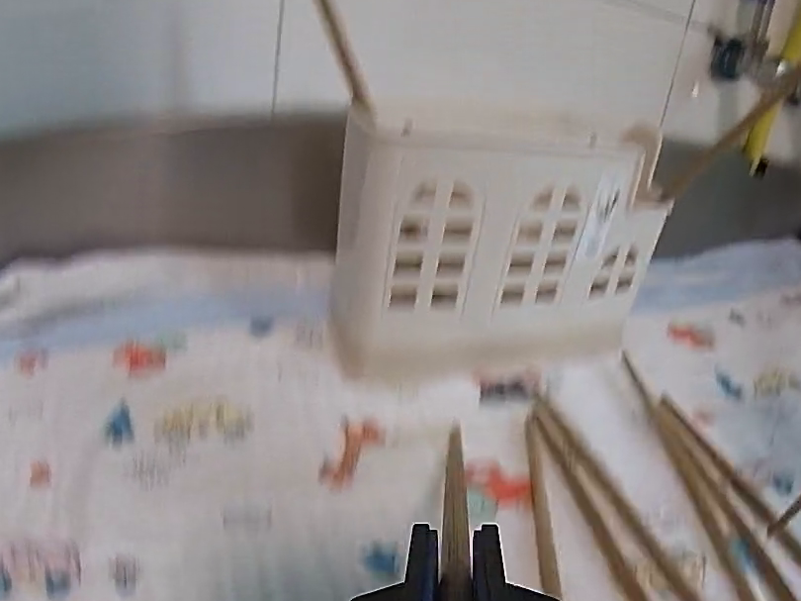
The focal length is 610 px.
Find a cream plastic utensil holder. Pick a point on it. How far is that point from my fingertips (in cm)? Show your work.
Where the fingertips would meet: at (457, 548), depth ≈ 13.1 cm
Cream plastic utensil holder: at (497, 238), depth ≈ 30.2 cm
Ahead = object depth - fingertip depth = 30.2 - 13.1 = 17.1 cm
Right of the fingertips ≈ 2.0 cm
Down from the fingertips ≈ -11.1 cm
Total distance = sqrt(ahead^2 + right^2 + down^2) = sqrt(17.1^2 + 2.0^2 + (-11.1)^2) = 20.5 cm
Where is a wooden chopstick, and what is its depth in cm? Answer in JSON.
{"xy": [700, 443], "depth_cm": 33.9}
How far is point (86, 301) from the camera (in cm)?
32.7
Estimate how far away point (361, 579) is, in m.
0.237
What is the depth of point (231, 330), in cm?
34.9
